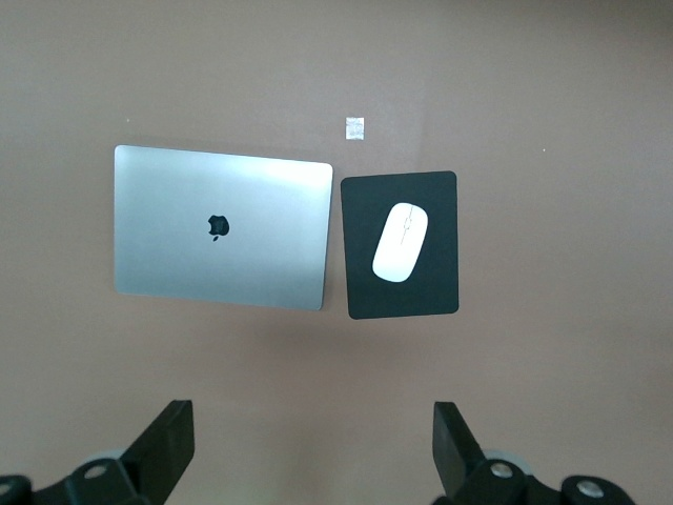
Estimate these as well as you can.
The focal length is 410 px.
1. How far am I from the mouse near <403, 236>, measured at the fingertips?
Approx. 44.0 cm.
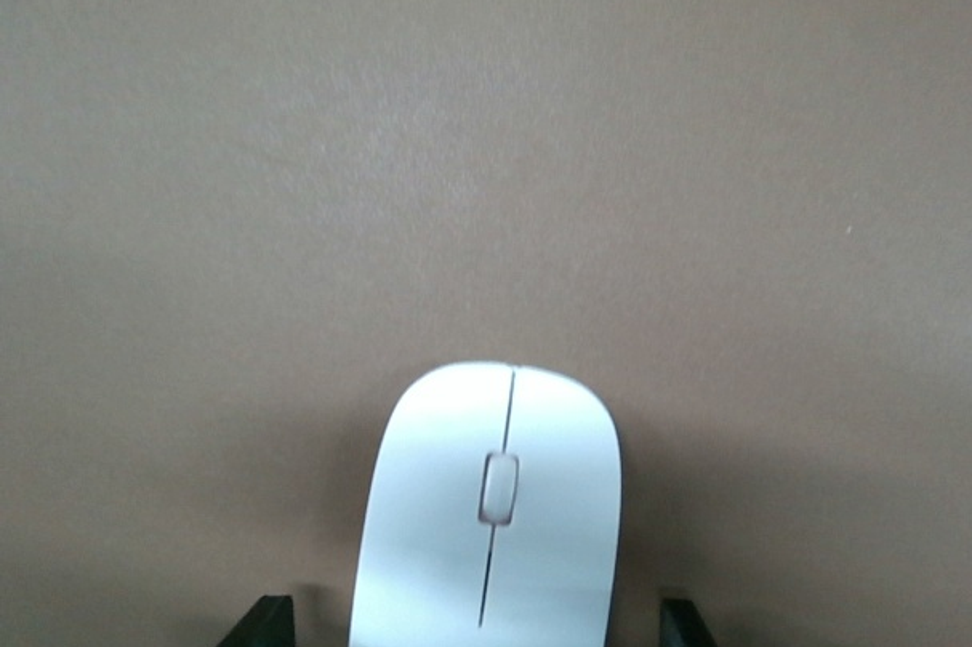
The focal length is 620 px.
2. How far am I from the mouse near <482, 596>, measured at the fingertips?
Approx. 2.9 cm.
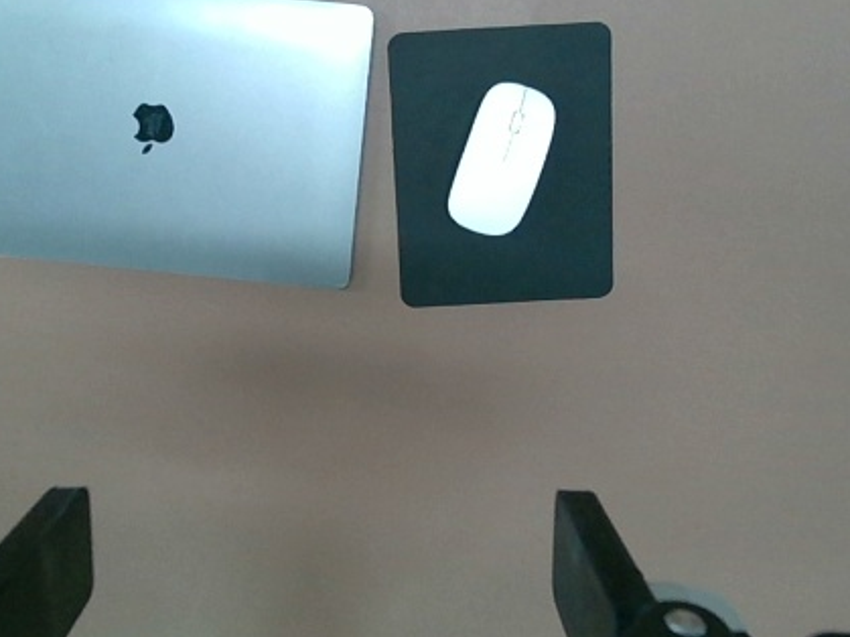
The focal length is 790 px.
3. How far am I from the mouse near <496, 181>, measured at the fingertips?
Approx. 44.5 cm.
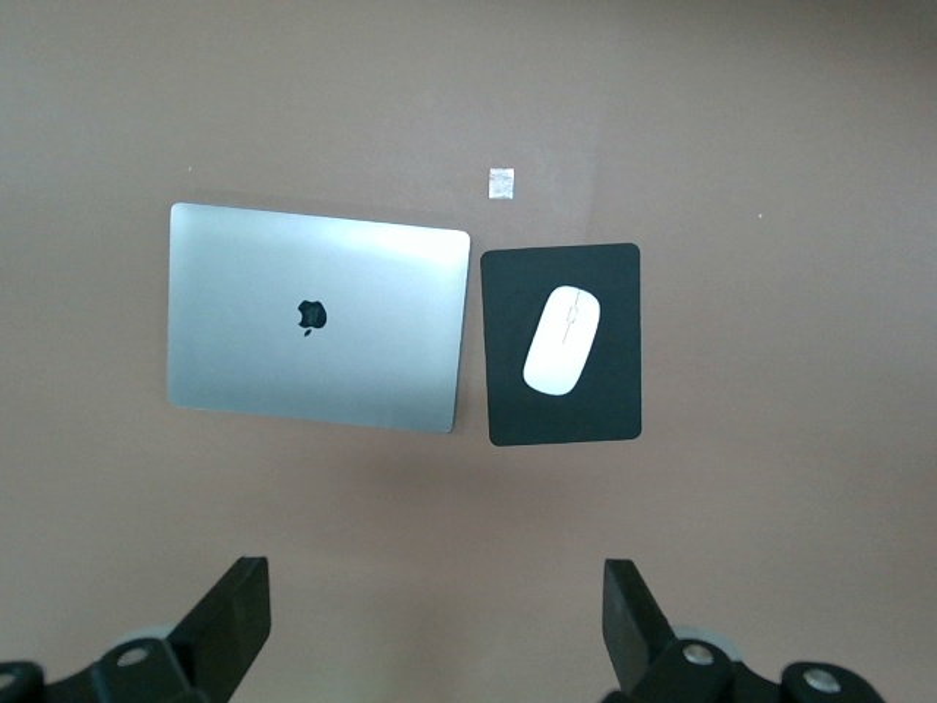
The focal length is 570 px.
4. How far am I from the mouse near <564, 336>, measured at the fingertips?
Approx. 44.6 cm.
